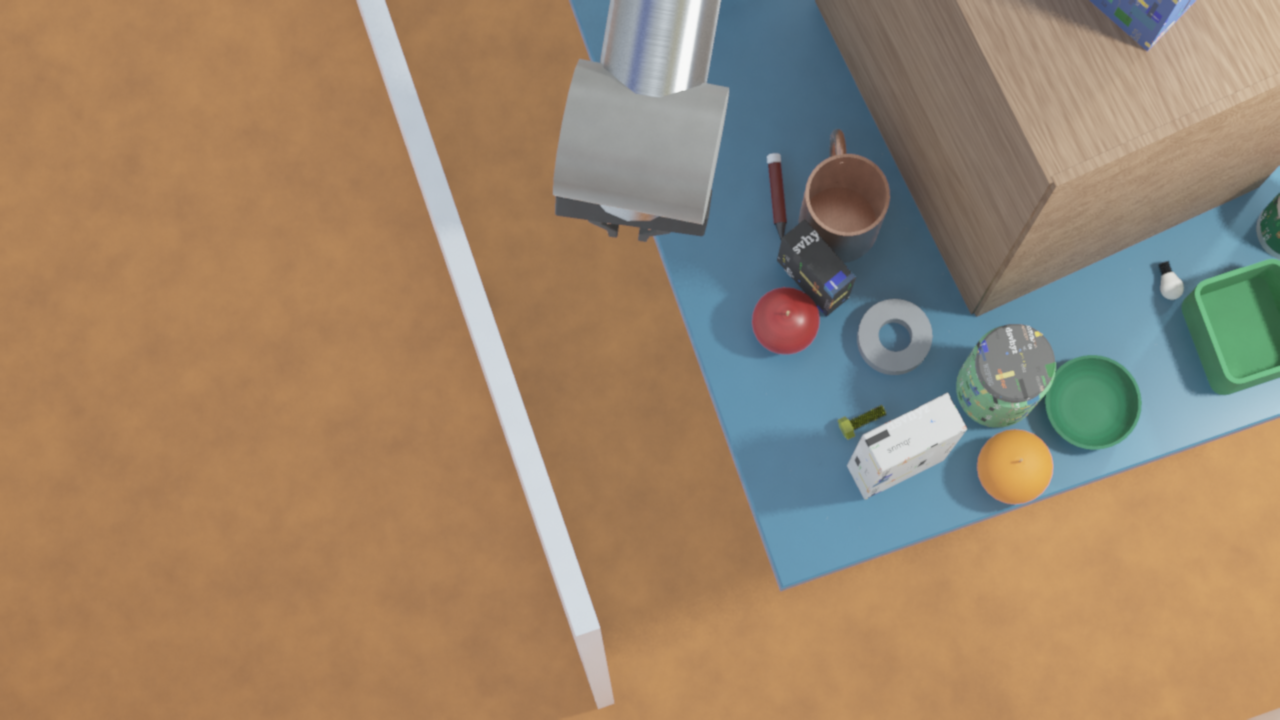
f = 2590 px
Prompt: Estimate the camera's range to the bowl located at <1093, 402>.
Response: 2.44 m

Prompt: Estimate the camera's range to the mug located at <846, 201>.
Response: 2.47 m

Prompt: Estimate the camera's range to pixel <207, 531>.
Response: 3.08 m

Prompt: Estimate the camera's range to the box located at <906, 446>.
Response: 2.25 m

